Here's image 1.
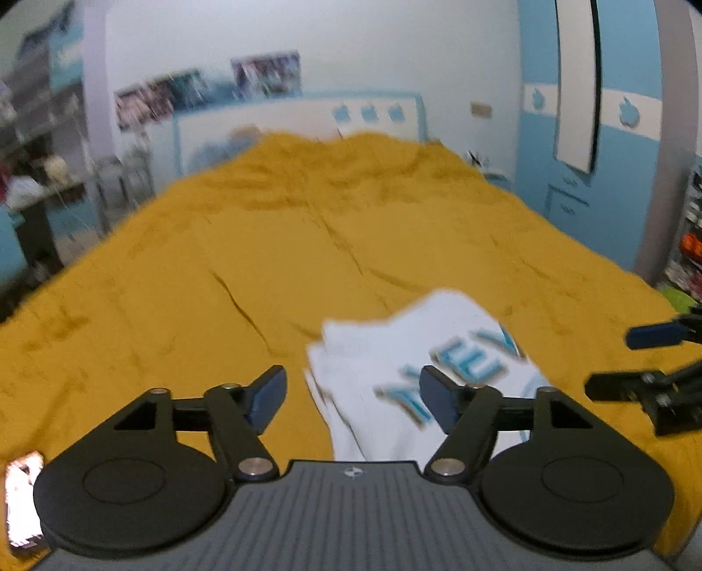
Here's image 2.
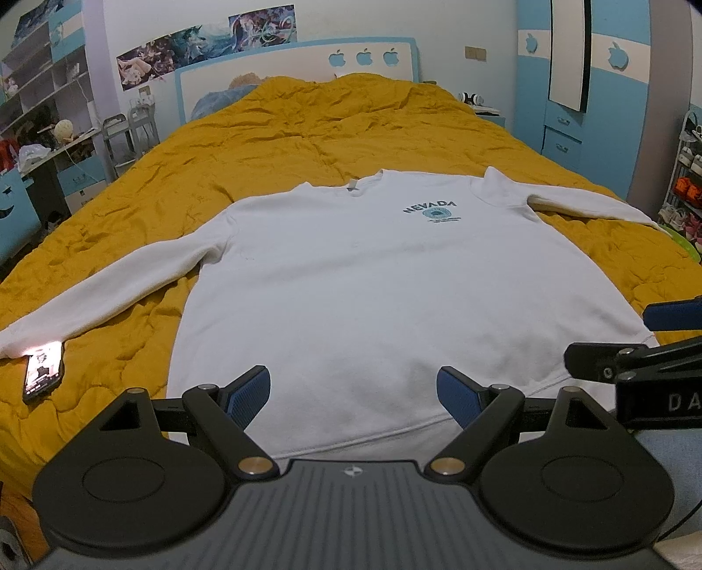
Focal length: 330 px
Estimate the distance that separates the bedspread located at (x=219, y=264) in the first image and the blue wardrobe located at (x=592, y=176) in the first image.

186 cm

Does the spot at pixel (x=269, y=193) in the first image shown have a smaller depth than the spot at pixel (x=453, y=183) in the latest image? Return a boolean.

False

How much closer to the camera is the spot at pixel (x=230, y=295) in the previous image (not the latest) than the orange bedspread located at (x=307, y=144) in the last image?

38 cm

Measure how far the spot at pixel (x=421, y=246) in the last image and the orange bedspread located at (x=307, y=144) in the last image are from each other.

72 cm

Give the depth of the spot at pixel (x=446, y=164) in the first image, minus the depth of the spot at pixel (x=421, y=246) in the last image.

107 cm

